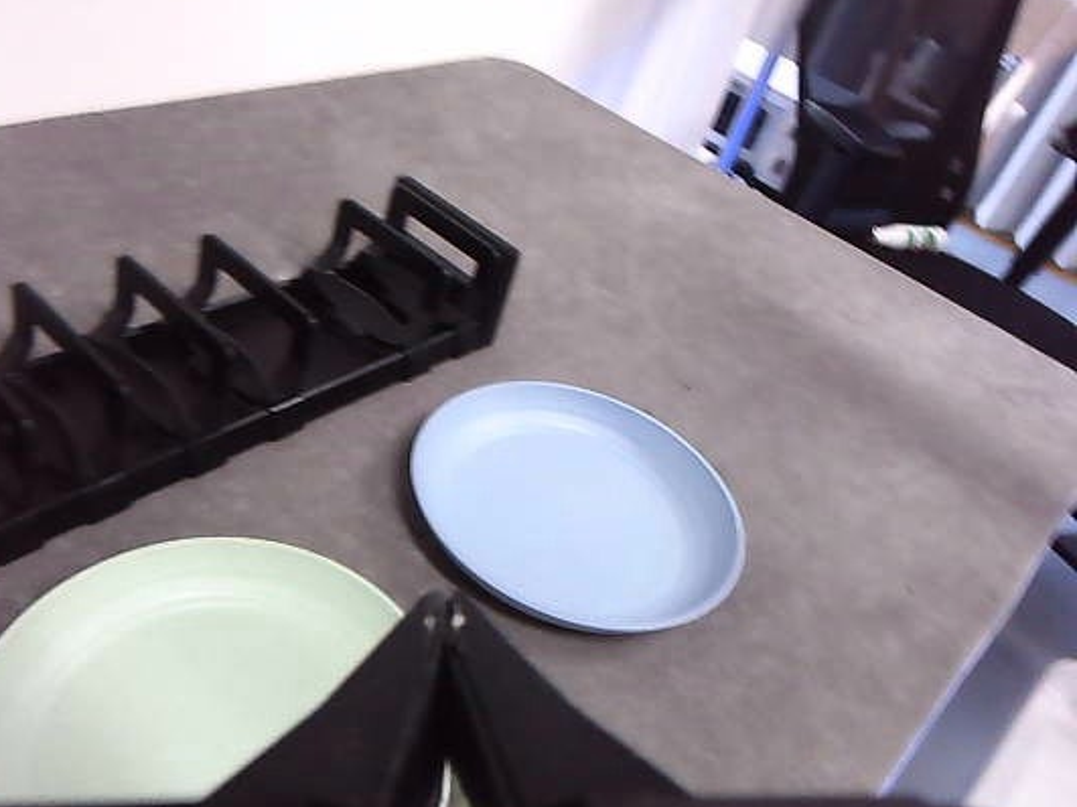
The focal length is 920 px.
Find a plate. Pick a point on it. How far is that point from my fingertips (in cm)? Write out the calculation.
Where the fingertips would meet: at (443, 623), depth ~ 13.3 cm
Plate: at (560, 495), depth ~ 56.6 cm
Ahead = object depth - fingertip depth = 56.6 - 13.3 = 43.3 cm
Right of the fingertips ~ 7.2 cm
Down from the fingertips ~ 0.9 cm
Total distance = sqrt(ahead**2 + right**2 + down**2) = sqrt(43.3**2 + 7.2**2 + 0.9**2) = 43.9 cm
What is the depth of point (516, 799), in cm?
7.8
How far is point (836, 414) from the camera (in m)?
0.704
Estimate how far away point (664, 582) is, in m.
0.529
